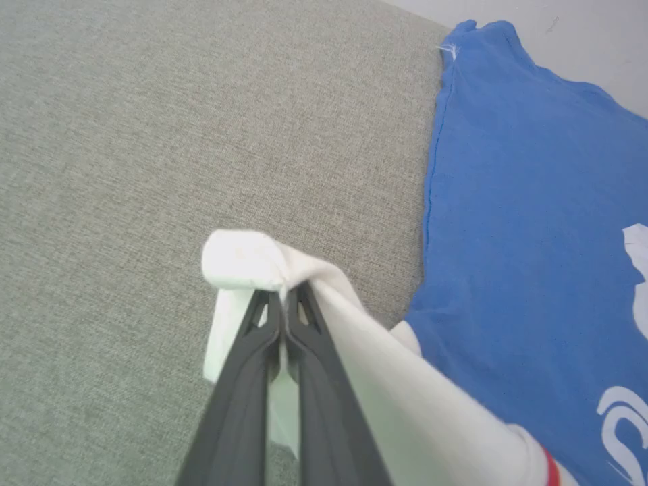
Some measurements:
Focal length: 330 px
For my depth test, please say which of point (534,368) and point (22,232) is the farther object. Answer: point (534,368)
Judge whether point (282,140) lies more than 0.07 m away from the camera. Answer yes or no. Answer: yes
Where along the depth axis is point (599,461), counting from the camera (m)? A rough figure will do. Number only. Answer: 0.14
depth of point (123,227)
Use m. A rough figure will do. Number only. Answer: 0.13
Give me the depth of point (470,314). Use m. A rough figure will do. Number only. Answer: 0.15
Point (22,232) to point (470,314), how far (m)? A rough figure will do. Number only. Answer: 0.19
How far is point (249,138) from where the picture was taken (m)? A rough figure will do. Number only. Answer: 0.17
